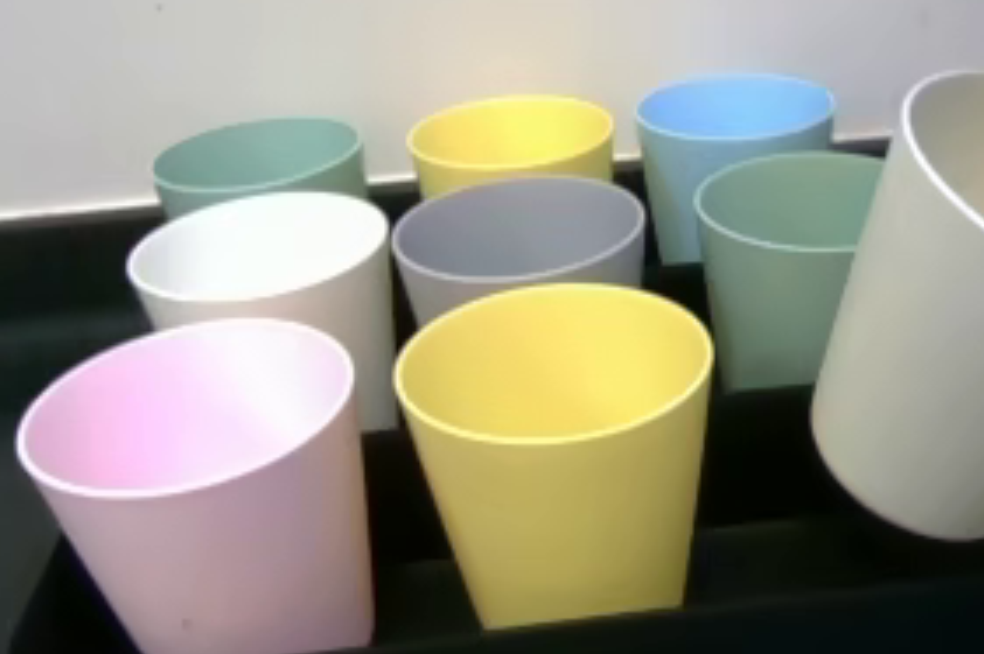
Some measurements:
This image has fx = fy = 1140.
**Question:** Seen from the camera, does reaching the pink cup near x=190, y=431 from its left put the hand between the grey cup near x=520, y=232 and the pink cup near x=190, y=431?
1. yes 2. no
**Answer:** 2

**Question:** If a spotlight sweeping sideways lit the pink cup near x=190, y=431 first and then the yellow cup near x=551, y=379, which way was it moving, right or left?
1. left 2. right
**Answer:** 2

